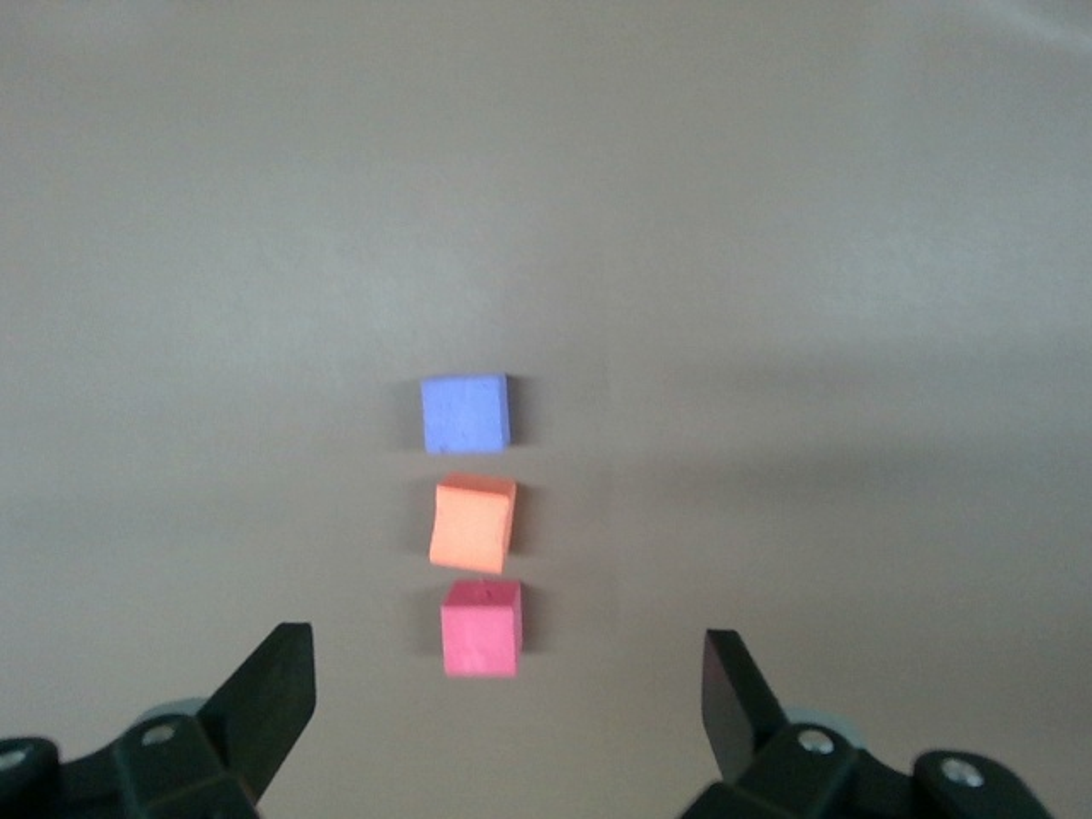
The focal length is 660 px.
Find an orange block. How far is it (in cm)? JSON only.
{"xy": [471, 533], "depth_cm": 53.8}
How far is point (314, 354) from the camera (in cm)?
57.8
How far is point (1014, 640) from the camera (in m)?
0.58
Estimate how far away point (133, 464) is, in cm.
59.8
